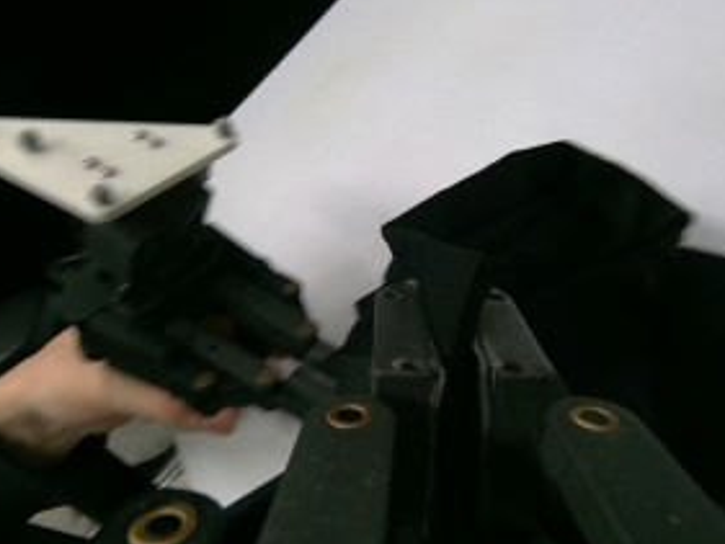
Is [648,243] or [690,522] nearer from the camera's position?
[690,522]

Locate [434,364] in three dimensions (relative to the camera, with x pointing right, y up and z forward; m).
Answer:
(0.010, -0.013, 0.080)

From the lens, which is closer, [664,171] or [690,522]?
[690,522]

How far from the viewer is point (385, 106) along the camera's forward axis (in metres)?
0.402

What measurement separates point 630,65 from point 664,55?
0.015 meters

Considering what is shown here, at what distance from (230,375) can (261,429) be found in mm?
88

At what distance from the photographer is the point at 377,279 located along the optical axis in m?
0.297

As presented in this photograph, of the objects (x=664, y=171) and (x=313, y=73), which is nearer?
(x=664, y=171)

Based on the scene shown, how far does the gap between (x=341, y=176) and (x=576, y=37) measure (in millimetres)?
166

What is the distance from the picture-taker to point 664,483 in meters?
0.055

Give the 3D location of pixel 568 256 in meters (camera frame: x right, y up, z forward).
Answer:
(0.073, 0.005, 0.196)

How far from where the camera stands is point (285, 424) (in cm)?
28.0

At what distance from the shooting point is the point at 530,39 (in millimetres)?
338

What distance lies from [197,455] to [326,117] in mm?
275

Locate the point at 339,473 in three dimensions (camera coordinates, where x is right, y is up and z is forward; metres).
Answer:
(-0.002, -0.022, 0.060)

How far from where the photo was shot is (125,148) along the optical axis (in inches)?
8.11

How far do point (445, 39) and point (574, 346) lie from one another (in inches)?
11.67

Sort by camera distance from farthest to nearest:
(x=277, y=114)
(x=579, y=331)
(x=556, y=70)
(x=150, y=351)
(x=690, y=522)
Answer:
(x=277, y=114)
(x=556, y=70)
(x=150, y=351)
(x=579, y=331)
(x=690, y=522)

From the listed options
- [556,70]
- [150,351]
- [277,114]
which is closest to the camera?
[150,351]

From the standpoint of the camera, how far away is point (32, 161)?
0.641 ft

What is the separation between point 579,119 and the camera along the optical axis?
27.2cm

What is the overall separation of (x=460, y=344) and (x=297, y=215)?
0.316 meters

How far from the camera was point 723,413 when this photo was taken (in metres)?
0.158
